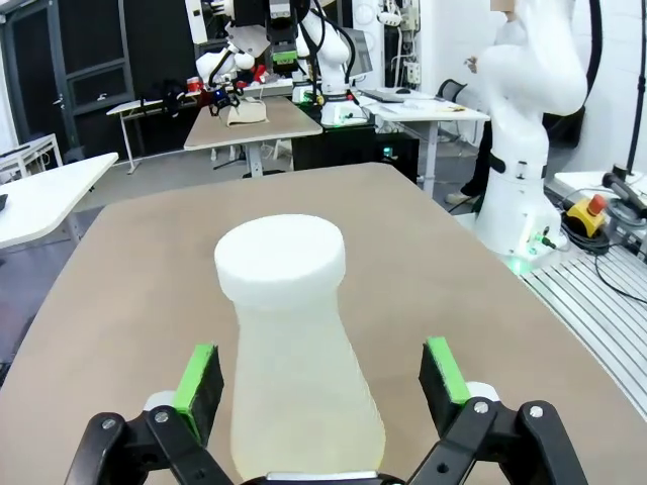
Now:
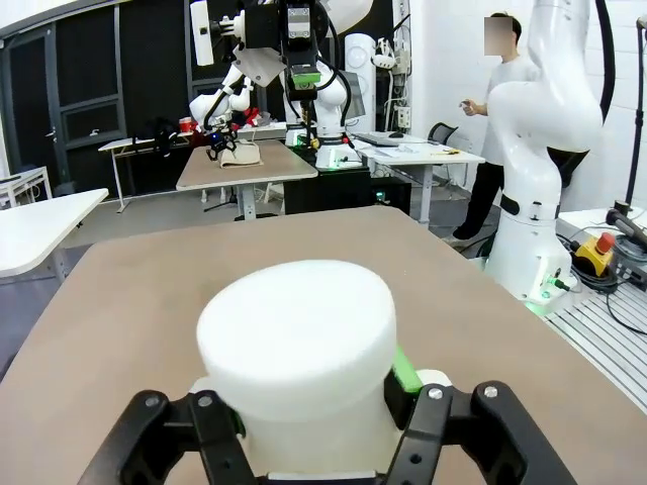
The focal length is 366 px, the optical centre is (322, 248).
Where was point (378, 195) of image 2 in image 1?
[385, 151]
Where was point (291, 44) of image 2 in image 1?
[274, 24]
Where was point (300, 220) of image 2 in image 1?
[297, 178]
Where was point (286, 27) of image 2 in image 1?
[269, 9]
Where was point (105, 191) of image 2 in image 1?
[115, 155]
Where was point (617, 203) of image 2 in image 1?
[615, 167]
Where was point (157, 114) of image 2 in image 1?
[164, 75]
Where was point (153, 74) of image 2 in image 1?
[158, 36]
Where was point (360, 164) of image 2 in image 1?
[365, 120]
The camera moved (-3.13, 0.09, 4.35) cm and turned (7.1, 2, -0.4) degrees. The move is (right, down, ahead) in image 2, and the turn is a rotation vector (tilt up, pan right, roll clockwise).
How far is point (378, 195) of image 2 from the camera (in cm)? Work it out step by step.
In image 1: (385, 151)
Lens distortion: small
Corrected for the turn = (385, 151) rotated by (-7.1, -2, 0.4) degrees = (371, 199)
Disparity in x = 371 − 378 = -7 px, too small to triangulate
Depth by eye ≈ 257.6 cm
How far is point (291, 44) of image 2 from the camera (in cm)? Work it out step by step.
In image 1: (274, 24)
Lens distortion: too large to triangulate
Depth by eye ≈ 29.7 cm
